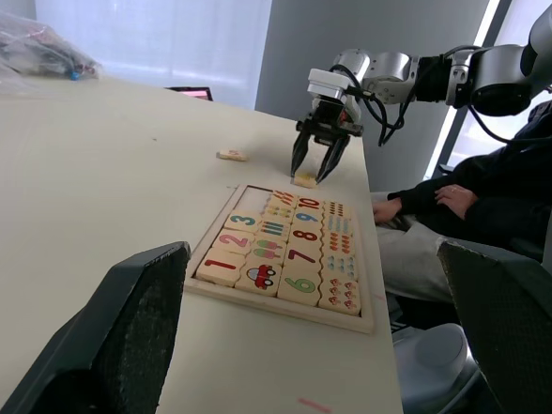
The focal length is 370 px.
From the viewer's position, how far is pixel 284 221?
0.35m

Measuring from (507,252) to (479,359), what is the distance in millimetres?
25

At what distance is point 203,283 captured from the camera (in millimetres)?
246

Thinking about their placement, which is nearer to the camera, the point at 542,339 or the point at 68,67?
the point at 542,339

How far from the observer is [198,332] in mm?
211

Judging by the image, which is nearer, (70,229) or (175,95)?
(70,229)

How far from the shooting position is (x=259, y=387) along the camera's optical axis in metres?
0.18

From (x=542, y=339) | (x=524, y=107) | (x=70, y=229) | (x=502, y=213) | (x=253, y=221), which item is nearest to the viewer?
(x=542, y=339)

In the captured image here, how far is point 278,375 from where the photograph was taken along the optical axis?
193mm

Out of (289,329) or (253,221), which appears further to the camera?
(253,221)

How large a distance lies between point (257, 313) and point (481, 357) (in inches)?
6.63

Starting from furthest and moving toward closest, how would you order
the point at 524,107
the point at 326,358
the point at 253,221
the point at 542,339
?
1. the point at 524,107
2. the point at 253,221
3. the point at 326,358
4. the point at 542,339

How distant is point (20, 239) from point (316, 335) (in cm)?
21.2

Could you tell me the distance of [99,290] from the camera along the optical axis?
6.9 cm

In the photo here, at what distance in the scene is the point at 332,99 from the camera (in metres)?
0.46

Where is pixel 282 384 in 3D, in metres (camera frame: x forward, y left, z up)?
(0.189, -0.003, -0.091)

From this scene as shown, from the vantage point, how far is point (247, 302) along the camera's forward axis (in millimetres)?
240

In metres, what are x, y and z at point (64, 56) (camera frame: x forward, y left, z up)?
(0.731, 0.415, 0.294)

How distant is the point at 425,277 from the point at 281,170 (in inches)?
23.63

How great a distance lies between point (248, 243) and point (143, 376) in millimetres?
226

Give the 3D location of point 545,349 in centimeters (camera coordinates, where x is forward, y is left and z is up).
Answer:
(6.2, -4.6, -2.4)

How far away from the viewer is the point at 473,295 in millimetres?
85

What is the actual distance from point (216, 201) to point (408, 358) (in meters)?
0.29
